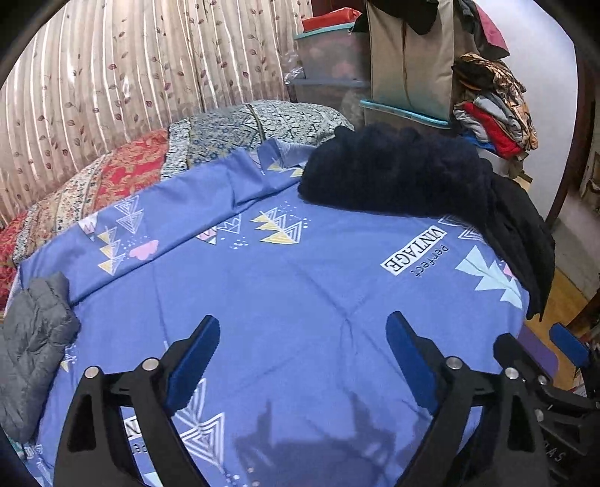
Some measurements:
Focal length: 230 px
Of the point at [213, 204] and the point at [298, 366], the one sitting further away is the point at [213, 204].
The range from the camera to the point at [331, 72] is 88 cm.
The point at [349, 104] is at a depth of 84 cm.
